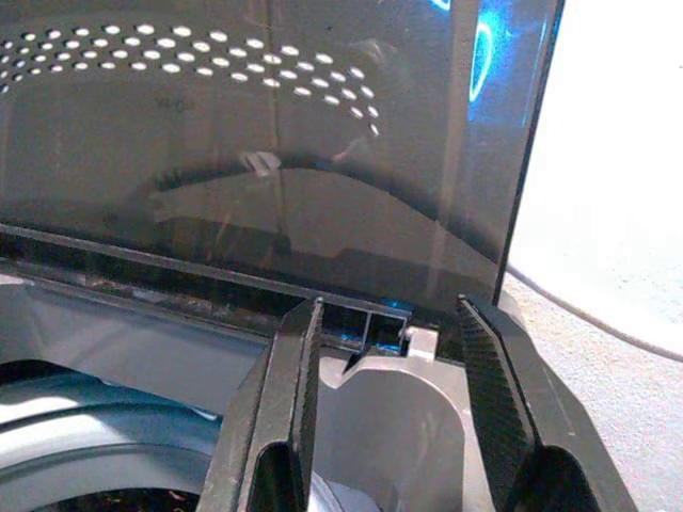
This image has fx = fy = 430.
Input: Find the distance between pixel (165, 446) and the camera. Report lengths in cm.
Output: 34.2 cm.
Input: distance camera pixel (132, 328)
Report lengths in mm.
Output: 256 mm.
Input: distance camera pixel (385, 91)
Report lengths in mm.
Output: 198 mm.
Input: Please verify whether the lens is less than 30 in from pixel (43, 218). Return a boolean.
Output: True
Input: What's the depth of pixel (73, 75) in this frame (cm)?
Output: 24.7 cm.
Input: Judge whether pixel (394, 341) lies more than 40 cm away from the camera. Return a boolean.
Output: False
